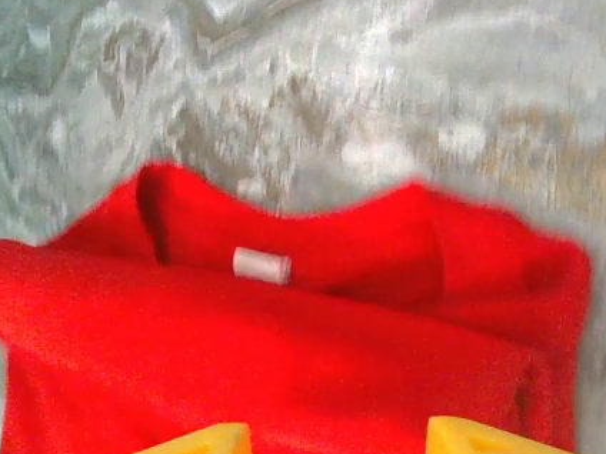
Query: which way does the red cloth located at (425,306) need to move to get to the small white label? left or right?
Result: left
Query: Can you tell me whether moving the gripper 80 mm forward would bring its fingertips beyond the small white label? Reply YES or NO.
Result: NO
